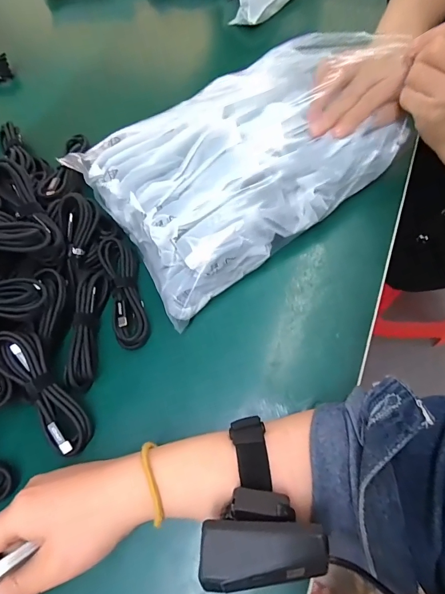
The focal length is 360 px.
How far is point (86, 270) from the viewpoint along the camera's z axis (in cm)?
36.0

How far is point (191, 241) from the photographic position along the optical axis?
31.4cm

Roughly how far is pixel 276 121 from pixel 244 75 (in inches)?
3.40

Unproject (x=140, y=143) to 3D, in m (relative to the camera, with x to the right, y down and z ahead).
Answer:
(-0.083, -0.155, 0.361)

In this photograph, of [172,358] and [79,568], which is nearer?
[79,568]

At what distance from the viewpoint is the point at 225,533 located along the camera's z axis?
20.6cm

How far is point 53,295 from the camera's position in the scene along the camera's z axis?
0.319 metres

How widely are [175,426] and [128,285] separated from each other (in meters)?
0.145

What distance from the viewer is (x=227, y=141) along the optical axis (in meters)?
0.332

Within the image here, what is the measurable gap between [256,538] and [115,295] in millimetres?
229

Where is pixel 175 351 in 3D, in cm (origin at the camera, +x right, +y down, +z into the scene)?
(-4.9, 5.6, 37.2)

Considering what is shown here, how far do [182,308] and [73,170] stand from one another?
20.4 centimetres

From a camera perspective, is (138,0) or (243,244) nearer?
(243,244)

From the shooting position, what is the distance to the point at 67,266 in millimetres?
340

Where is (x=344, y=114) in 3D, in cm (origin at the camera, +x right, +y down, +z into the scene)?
(11.4, -17.1, 33.5)

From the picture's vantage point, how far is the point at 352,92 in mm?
335

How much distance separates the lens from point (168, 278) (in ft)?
1.087

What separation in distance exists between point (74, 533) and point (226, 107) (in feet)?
1.241

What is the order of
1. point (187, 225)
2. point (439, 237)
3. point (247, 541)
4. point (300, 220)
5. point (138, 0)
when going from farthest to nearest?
point (138, 0) > point (439, 237) > point (300, 220) > point (187, 225) > point (247, 541)

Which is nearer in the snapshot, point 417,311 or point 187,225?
point 187,225

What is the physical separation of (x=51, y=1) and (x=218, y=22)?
0.289m

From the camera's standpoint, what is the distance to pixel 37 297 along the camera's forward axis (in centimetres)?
30.1

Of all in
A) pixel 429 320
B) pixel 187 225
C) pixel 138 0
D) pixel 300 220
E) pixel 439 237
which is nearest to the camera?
pixel 187 225
